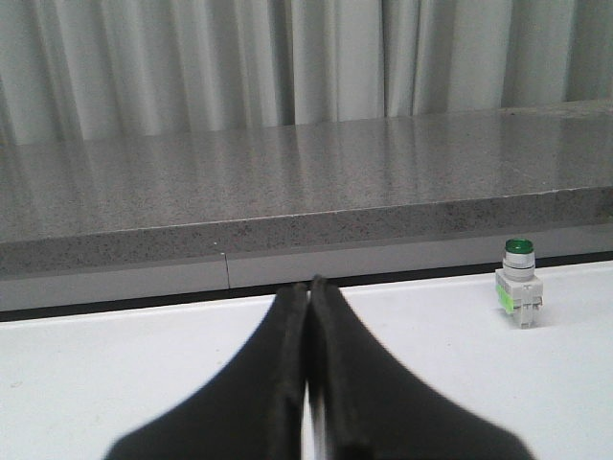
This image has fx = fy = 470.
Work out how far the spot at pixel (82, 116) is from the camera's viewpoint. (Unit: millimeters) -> That's 1067mm.
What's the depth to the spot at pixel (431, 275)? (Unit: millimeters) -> About 555mm.
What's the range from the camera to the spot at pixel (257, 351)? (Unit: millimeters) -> It's about 85mm away.
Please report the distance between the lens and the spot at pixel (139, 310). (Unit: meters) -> 0.535m, roughly.
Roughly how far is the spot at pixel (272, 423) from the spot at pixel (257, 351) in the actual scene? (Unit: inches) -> Around 0.9in, point to point.
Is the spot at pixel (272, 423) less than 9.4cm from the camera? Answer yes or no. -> yes
